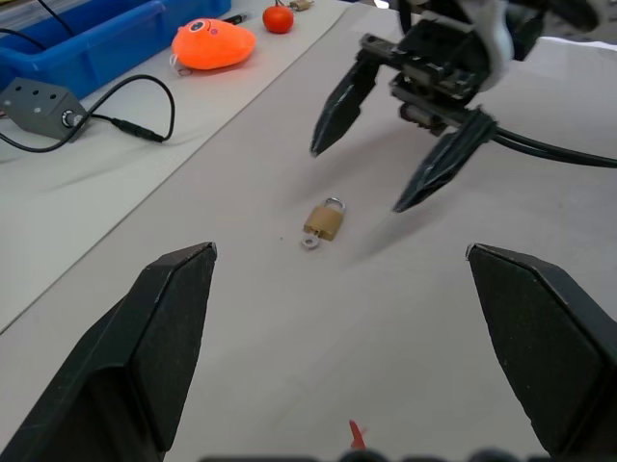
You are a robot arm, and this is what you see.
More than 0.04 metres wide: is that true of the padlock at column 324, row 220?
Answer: no
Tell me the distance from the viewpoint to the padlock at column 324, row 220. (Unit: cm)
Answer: About 28.8 centimetres.
